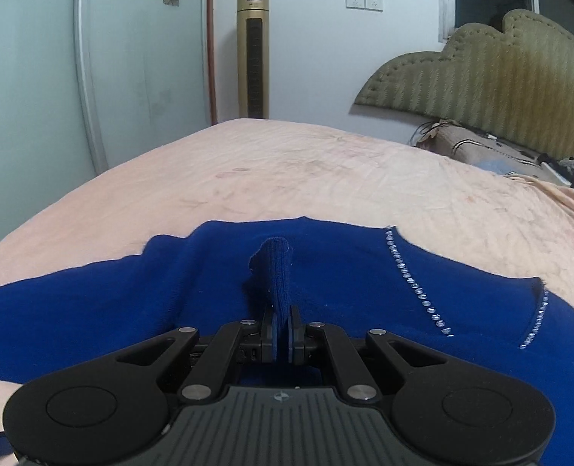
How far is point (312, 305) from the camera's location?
0.628 ft

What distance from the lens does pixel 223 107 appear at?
1.382m

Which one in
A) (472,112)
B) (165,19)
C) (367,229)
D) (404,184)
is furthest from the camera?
(472,112)

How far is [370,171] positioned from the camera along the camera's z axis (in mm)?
423

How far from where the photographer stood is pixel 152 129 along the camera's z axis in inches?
38.09

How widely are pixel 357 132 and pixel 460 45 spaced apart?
0.710m

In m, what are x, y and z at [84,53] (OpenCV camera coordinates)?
(-0.588, -0.540, 0.534)

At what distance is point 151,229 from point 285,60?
1.226 metres

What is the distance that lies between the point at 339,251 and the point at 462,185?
1.056ft

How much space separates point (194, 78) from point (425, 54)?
43.11 inches

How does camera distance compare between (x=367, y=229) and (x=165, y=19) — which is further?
(x=165, y=19)

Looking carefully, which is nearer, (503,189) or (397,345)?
(397,345)

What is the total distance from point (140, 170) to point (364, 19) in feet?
3.940

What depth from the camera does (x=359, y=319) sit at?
0.182m

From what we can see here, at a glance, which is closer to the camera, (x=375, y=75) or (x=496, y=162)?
(x=496, y=162)

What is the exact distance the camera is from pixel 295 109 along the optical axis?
1.310 metres

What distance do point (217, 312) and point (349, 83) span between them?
1.296 metres

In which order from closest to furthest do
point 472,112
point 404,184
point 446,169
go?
point 404,184 < point 446,169 < point 472,112

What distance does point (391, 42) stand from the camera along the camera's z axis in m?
1.005

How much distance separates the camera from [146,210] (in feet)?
1.026

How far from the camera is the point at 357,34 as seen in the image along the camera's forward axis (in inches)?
40.34

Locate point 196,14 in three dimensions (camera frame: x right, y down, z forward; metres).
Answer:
(-0.426, -1.058, 0.996)

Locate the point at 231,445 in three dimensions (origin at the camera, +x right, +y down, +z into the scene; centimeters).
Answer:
(-1.0, 3.8, 3.9)
